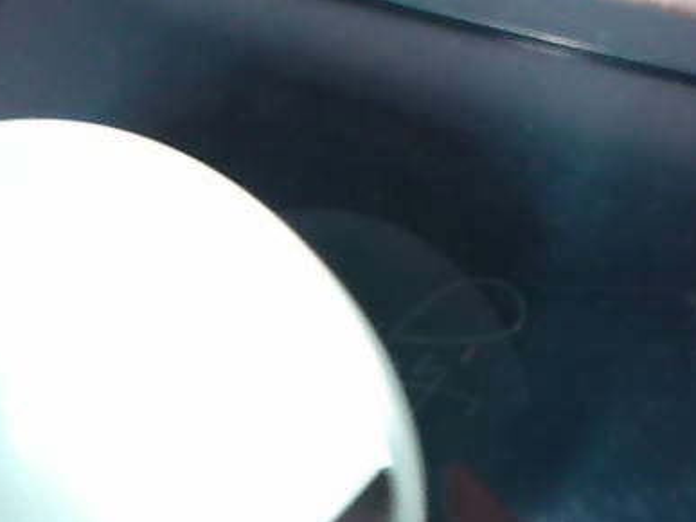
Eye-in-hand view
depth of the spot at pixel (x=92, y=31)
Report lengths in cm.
18.8 cm
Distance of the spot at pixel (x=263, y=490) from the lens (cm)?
15.3 cm
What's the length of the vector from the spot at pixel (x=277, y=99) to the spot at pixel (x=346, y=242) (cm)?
3.4 cm
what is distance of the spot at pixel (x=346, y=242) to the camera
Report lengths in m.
0.166 m
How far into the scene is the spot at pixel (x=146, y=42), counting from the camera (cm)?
18.4 cm
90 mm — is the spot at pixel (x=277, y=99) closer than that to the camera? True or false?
false
